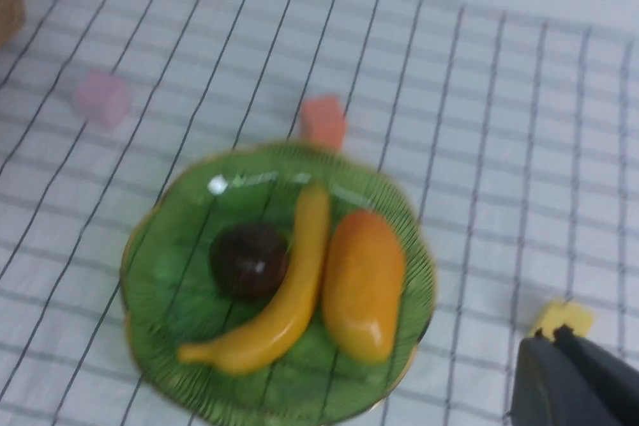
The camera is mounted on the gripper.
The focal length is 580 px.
(1) Suppose the camera sits at the origin with axes x right, y down, z forward. Where, in inches, is the mango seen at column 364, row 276?
Solution: (1.2, 1.1, 17.9)
